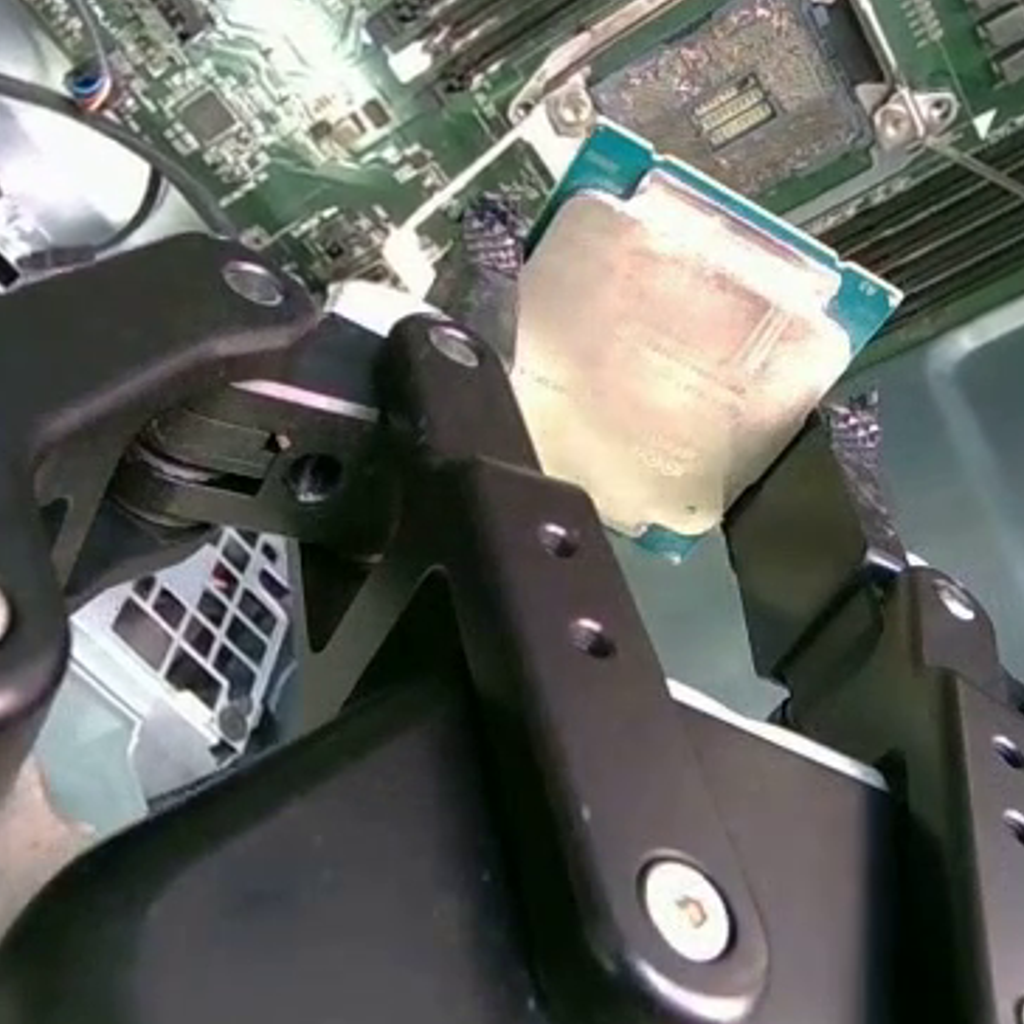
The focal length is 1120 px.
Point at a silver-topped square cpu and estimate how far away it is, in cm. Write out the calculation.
Pixel: (679, 341)
Endpoints: (521, 264), (794, 432)
Span in pixels = sqrt((794 - 521)^2 + (432 - 264)^2) = 321 px
Real span ≈ 4.3 cm
Depth = focal length * real span / span in pixels = 1120 * 4.3 / 321 = 15.0 cm
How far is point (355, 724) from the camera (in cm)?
7.2
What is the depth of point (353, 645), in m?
0.098
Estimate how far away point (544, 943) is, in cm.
6.1
